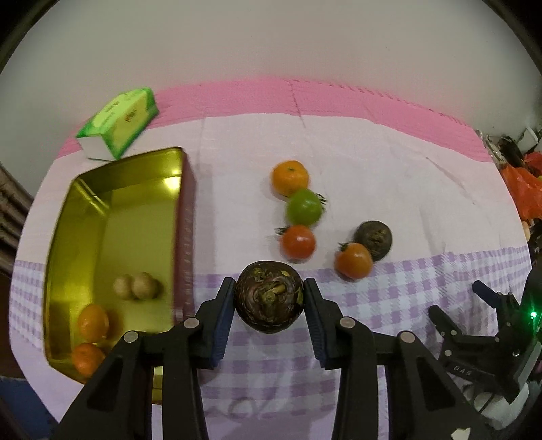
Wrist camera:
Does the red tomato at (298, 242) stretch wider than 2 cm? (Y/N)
Y
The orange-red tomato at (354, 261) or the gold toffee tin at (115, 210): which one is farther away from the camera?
gold toffee tin
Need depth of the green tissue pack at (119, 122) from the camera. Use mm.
226
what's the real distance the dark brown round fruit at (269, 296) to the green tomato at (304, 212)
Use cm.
10.5
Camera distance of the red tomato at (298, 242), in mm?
178
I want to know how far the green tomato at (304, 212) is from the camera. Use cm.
18.7
